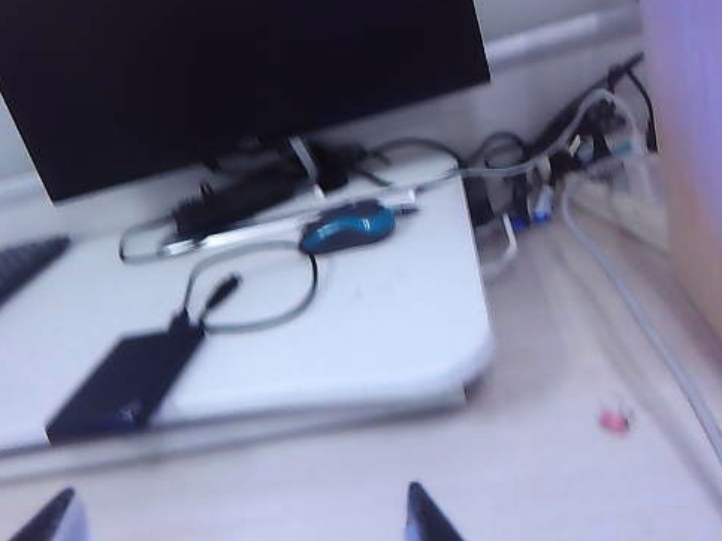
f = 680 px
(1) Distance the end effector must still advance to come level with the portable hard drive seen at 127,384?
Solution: 0.305 metres
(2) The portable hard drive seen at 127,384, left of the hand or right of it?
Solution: Left
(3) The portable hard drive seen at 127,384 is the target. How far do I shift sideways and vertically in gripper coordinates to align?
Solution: Left: 0.135 metres, then down: 0.282 metres
